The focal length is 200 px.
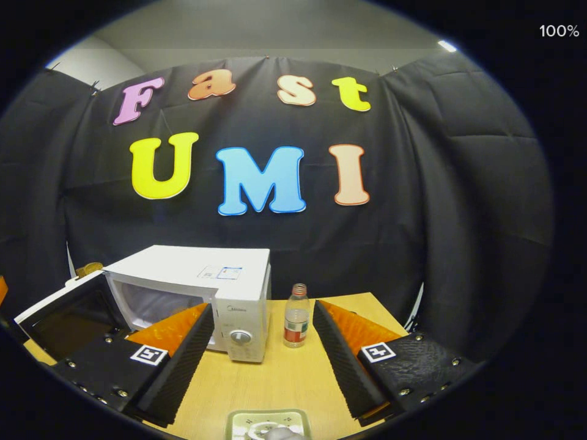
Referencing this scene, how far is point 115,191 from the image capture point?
0.58 meters

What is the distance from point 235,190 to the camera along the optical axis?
2.371 ft

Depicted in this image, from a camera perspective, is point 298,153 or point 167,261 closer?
point 167,261

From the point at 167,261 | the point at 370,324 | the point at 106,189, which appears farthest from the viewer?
the point at 106,189

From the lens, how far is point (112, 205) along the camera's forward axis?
57.2 cm

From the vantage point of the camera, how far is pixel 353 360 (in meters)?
0.07

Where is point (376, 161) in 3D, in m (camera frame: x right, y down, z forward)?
(0.384, -0.297, 0.793)

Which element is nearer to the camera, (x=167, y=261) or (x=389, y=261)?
(x=167, y=261)

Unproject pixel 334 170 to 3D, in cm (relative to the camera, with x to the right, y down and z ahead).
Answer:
(17.3, -22.9, 77.9)

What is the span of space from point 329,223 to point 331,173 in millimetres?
235

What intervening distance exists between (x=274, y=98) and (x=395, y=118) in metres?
0.59

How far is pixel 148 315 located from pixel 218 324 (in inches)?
10.85

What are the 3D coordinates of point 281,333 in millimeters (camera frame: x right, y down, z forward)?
(-20, 370, 474)

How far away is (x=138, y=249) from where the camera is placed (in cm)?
63.8

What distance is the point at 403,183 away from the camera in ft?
2.52

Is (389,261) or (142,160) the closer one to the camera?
(142,160)

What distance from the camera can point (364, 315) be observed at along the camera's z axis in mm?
552

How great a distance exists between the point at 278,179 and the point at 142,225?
2.023 ft

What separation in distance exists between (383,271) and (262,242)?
0.57 m

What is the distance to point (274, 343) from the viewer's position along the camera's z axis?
0.43 meters

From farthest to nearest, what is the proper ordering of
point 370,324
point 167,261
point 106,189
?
point 106,189
point 167,261
point 370,324

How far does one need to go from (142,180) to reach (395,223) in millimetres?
1116

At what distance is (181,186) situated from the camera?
26.35 inches
